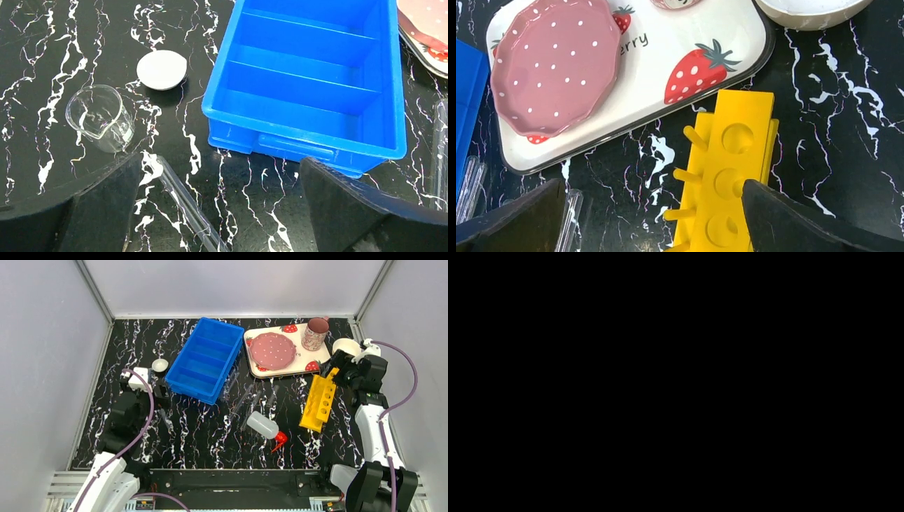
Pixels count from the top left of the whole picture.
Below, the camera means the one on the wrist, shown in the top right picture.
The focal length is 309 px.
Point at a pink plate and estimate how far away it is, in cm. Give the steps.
Location: (554, 61)
Opposite edges: (501, 117), (610, 8)
Span in the image = √((610 - 501)² + (117 - 8)²) = 154 px
Real span ≈ 19.4 cm
Depth = focal length × real span / span in the image = 309 × 19.4 / 154 = 38.9 cm
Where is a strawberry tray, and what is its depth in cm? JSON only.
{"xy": [731, 42], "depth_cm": 31.8}
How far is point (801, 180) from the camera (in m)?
0.275
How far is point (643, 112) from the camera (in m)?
0.342
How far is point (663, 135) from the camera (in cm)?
33.4
